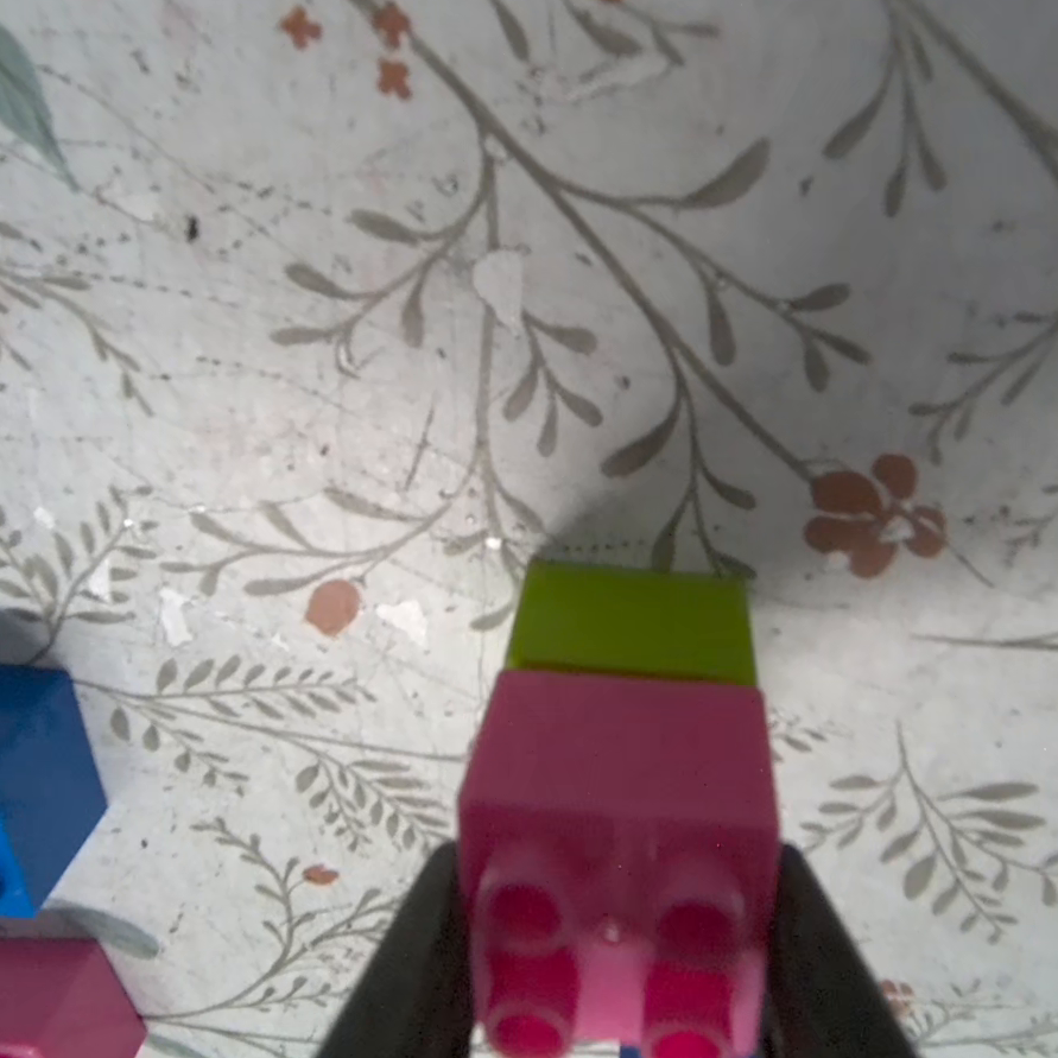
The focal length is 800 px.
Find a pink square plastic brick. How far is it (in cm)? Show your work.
Pixel: (616, 806)
Opposite edges: (461, 869), (775, 891)
Size in pixels = sqrt((775 - 461)^2 + (891 - 869)^2) = 315 px
Physical size ≈ 3.1 cm
Distance from the camera = focal length * physical size / size in pixels = 800 * 3.1 / 315 = 7.9 cm
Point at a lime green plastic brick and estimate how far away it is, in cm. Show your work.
Pixel: (601, 618)
Opposite edges: (517, 614), (750, 633)
Size in pixels = sqrt((750 - 517)^2 + (633 - 614)^2) = 234 px
Physical size ≈ 3.0 cm
Distance from the camera = focal length * physical size / size in pixels = 800 * 3.0 / 234 = 10.3 cm
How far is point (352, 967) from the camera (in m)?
0.16
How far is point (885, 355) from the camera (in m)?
0.10
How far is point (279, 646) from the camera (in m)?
0.12
